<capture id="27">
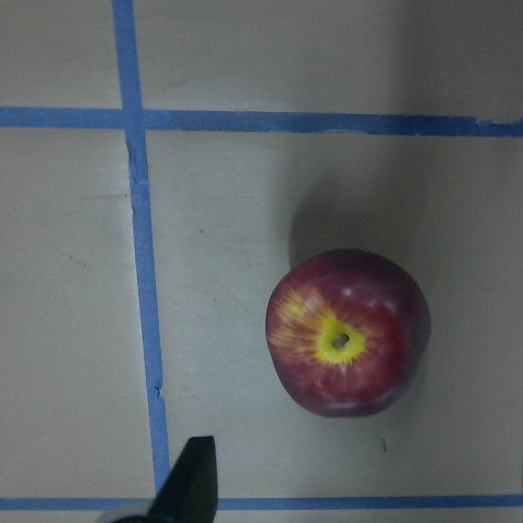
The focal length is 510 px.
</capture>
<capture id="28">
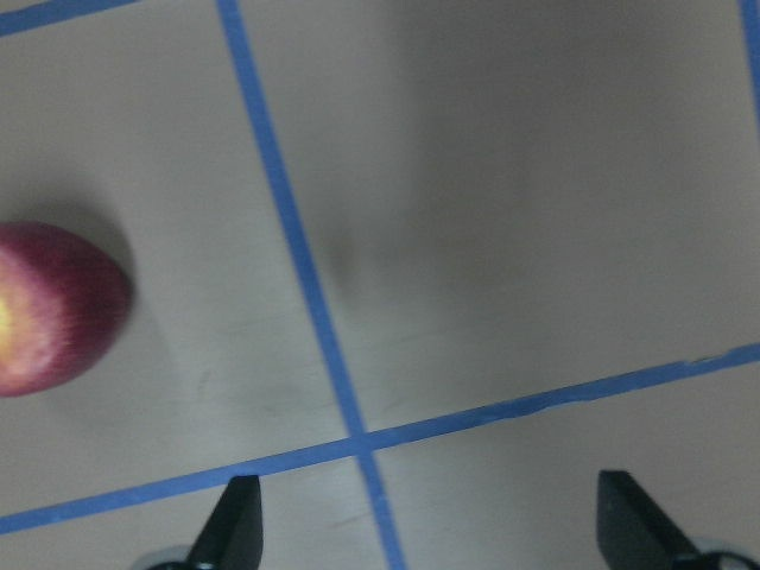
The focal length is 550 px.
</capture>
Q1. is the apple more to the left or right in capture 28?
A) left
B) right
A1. A) left

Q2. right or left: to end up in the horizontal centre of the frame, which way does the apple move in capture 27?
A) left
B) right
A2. A) left

